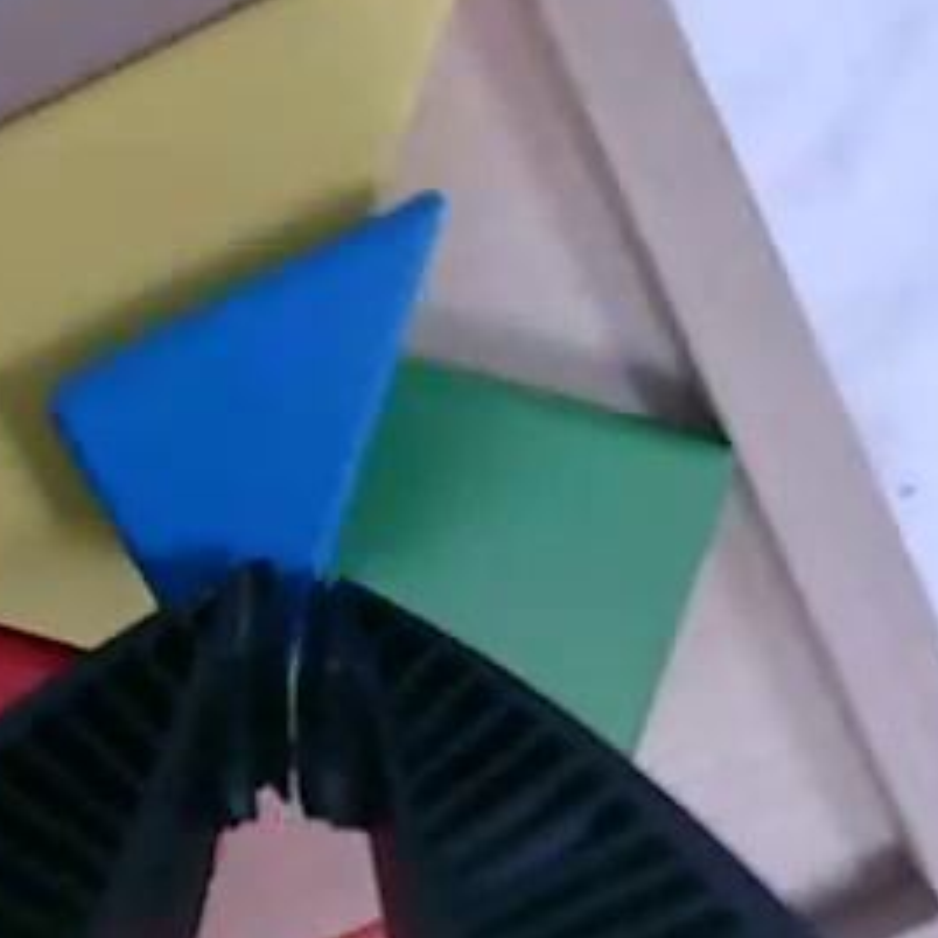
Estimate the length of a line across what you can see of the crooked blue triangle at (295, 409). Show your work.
True span ≈ 2.0 cm
Endpoints: (236, 286), (345, 513)
Span in the image = sqrt((345 - 236)^2 + (513 - 286)^2) = 252 px
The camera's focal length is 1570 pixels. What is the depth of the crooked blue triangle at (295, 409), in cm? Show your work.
Depth = focal length * true span / span in the image = 1570 * 2.0 / 252 = 12.5 cm
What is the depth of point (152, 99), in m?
0.125
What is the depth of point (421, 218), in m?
0.126
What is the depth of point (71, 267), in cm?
12.7
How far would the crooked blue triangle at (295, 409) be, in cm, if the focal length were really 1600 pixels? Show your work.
Depth = focal length * true span / span in the image = 1600 * 2.0 / 252 = 12.7 cm
